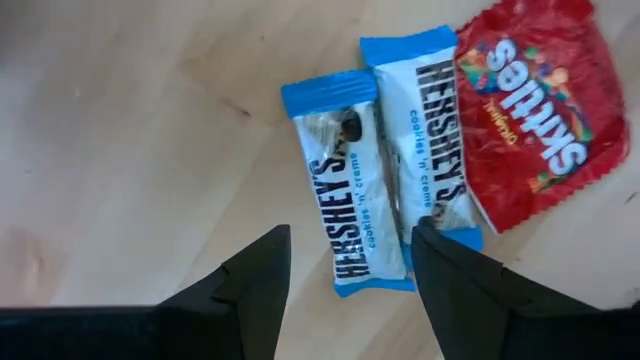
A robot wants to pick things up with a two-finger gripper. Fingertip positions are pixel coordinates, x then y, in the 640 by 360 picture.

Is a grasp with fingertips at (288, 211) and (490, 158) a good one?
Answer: Yes

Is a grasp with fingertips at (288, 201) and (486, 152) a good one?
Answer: Yes

